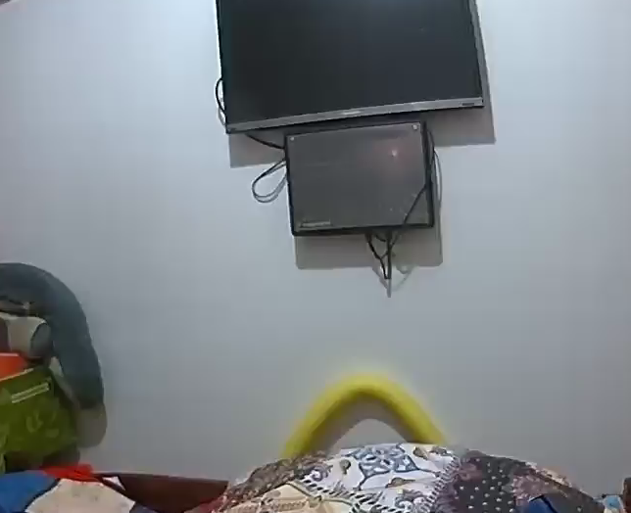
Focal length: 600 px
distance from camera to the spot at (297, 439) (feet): 5.7
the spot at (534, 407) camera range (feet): 5.2
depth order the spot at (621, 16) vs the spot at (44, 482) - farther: spot at (621, 16)
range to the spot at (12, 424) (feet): 5.2
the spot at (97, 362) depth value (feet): 6.0
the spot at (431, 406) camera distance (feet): 5.4
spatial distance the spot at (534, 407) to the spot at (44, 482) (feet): 4.2
